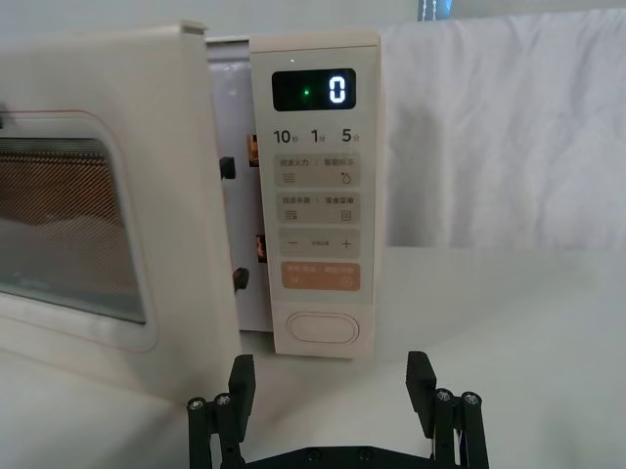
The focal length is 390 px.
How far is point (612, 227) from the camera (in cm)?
59.2
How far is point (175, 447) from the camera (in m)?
0.256
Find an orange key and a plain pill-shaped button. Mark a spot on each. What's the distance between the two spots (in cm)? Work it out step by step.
Orange key: pixel (321, 277), depth ≈ 29.0 cm
Plain pill-shaped button: pixel (323, 326), depth ≈ 30.6 cm
Gap in the image plane ≈ 4.1 cm
Depth gap = 30.6 - 29.0 = 1.6 cm
Straight-line distance = √(gap in the image plane² + depth gap²) = √(4.1² + 1.6²) = 4.4 cm
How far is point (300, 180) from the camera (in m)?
0.265
